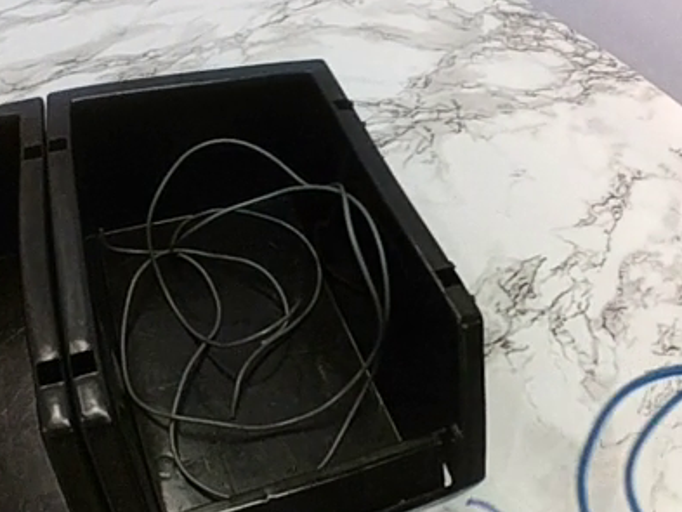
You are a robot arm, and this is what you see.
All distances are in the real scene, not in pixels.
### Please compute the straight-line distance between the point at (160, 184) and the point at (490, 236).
Estimated: 173 millimetres.

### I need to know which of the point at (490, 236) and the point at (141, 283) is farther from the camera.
The point at (490, 236) lies farther out.

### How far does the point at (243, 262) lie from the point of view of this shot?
It's roughly 266 millimetres from the lens.

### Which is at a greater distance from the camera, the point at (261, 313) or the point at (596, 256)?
The point at (596, 256), by depth.

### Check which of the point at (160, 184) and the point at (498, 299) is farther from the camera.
The farther one is the point at (498, 299).

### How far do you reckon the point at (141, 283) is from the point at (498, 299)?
Somewhere around 170 millimetres.

